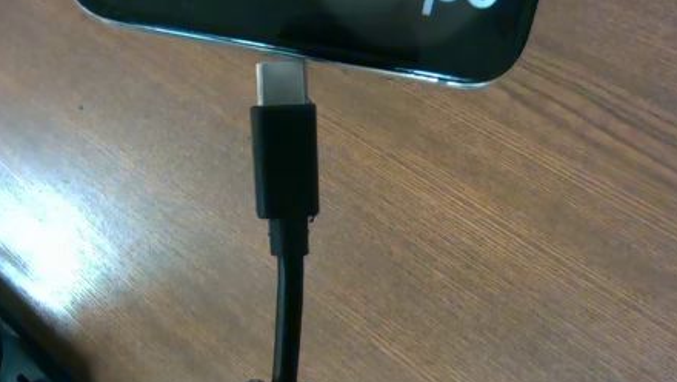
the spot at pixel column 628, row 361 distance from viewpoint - 28.1 cm
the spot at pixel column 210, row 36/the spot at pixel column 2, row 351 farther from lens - the spot at pixel column 2, row 351
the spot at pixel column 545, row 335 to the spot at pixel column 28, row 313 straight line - 36.5 cm
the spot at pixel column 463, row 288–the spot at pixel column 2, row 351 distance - 31.7 cm
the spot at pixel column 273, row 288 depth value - 32.8 cm
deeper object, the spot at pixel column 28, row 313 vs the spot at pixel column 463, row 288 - the spot at pixel column 28, row 313
